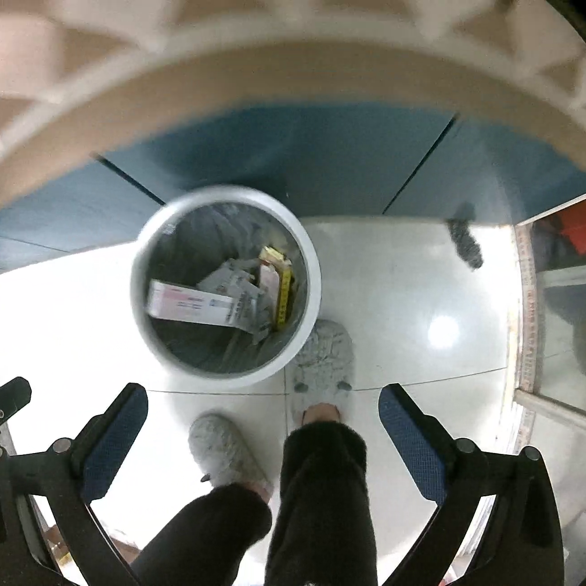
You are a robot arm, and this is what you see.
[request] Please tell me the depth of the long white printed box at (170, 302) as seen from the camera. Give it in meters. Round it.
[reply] 0.27 meters
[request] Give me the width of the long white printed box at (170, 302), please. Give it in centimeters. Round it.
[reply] 3 centimeters
